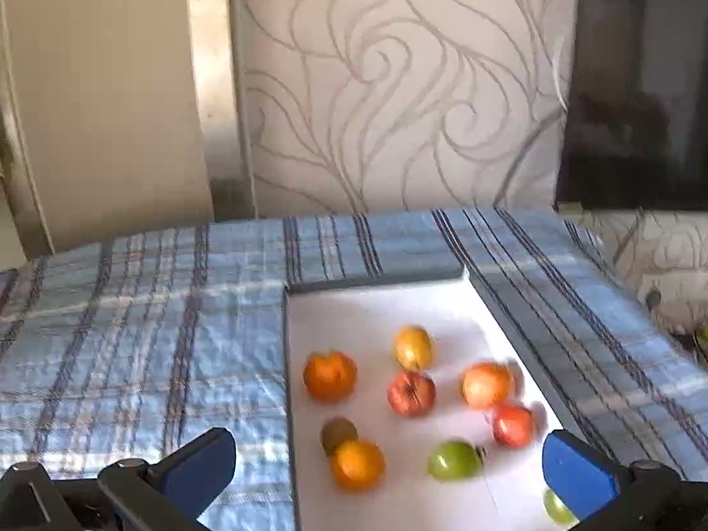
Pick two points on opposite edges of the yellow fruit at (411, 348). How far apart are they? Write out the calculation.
Actual span: about 3.0 cm
Opposite edges: (394, 348), (433, 348)
Span in pixels = 433 - 394 = 39 px
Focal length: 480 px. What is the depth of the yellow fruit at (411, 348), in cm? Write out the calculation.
Depth = focal length * actual span / span in pixels = 480 * 3.0 / 39 = 36.9 cm
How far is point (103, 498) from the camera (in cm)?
8.0
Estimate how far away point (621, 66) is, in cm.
56.0
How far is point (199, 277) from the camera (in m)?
0.50
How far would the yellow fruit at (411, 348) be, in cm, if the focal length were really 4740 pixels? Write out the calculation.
Depth = focal length * actual span / span in pixels = 4740 * 3.0 / 39 = 364.6 cm
